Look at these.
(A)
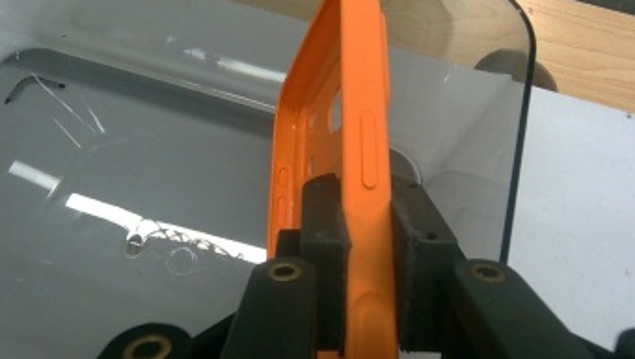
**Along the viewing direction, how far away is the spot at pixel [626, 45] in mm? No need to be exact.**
261 millimetres

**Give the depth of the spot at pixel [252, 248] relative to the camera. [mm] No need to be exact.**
177 millimetres

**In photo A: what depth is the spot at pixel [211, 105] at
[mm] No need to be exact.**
205 millimetres

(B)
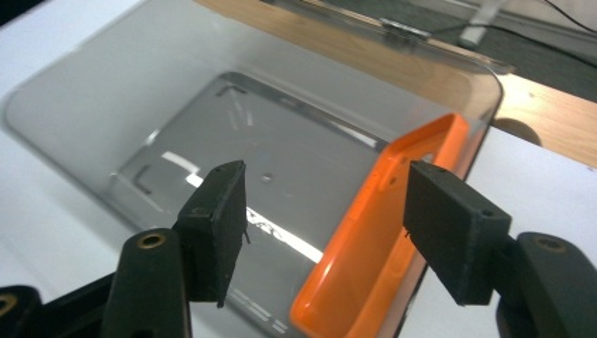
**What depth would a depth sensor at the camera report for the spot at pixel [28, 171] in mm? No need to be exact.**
262 millimetres

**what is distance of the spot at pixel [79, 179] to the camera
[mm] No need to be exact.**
254 millimetres

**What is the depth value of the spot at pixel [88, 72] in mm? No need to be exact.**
199 millimetres

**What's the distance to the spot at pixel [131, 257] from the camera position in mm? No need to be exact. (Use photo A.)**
174 millimetres

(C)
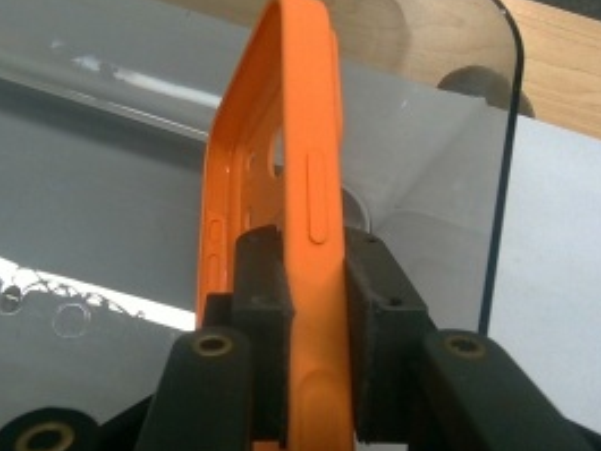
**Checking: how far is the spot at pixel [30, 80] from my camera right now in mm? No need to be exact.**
195 millimetres

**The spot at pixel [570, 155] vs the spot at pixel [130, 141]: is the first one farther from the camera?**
yes

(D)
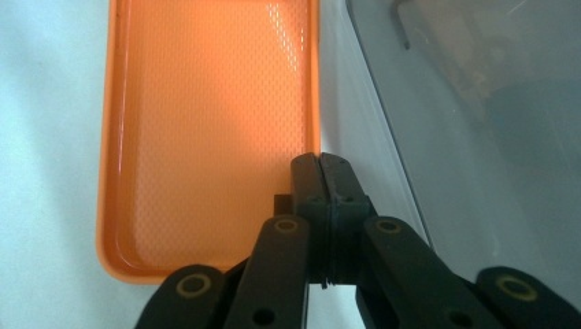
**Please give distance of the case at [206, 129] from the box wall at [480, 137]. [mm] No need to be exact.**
109 millimetres

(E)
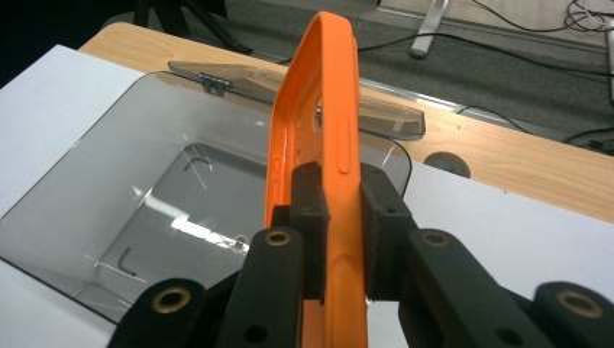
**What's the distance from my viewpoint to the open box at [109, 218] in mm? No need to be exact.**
280 millimetres

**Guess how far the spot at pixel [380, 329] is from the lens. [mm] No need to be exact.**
246 millimetres

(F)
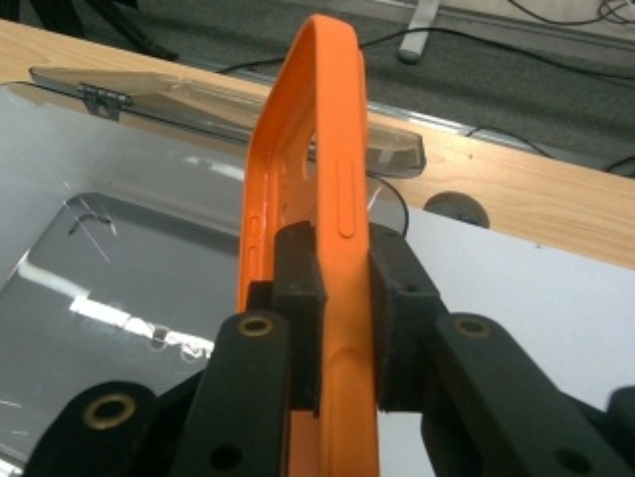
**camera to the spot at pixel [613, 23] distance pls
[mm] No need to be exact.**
1521 millimetres

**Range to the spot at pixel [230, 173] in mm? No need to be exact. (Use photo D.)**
95 millimetres

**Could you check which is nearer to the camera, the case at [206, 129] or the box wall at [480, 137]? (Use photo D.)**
the case

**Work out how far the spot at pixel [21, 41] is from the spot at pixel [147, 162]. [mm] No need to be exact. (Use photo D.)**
77 millimetres

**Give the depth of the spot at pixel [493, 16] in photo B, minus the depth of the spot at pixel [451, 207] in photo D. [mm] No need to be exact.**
1199 millimetres

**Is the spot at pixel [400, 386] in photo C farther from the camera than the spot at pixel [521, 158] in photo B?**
no

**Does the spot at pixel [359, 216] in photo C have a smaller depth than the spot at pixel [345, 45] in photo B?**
yes

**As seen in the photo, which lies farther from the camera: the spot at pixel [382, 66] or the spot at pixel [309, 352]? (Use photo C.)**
the spot at pixel [382, 66]

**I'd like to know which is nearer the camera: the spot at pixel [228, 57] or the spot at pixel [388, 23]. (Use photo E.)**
the spot at pixel [228, 57]

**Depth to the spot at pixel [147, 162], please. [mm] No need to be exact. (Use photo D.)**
93 millimetres

